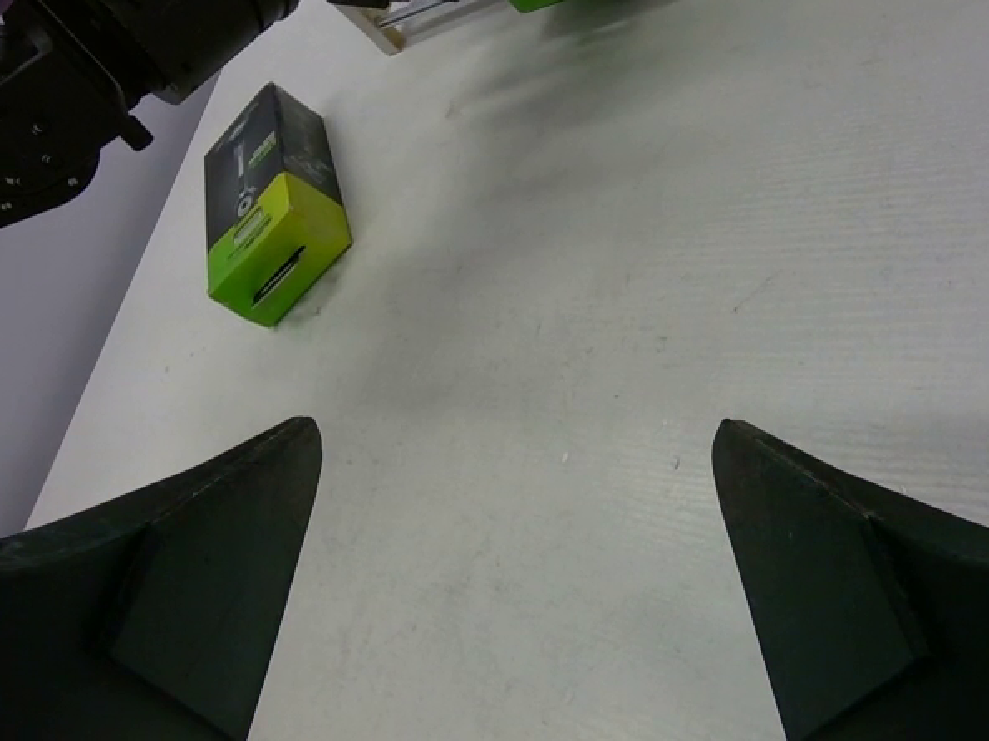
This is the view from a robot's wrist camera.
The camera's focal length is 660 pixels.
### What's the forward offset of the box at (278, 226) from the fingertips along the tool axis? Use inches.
approx. 10.4 in

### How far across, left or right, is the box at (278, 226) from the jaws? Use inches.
left by 6.3 in

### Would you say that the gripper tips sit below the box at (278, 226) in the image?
yes

